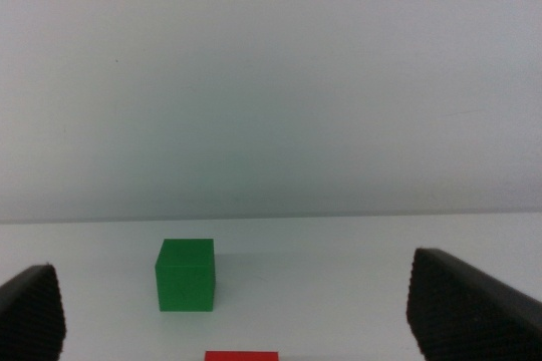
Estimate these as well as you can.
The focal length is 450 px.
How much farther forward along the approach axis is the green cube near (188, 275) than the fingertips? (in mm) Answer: 259
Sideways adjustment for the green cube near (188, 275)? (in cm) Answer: left: 3.5
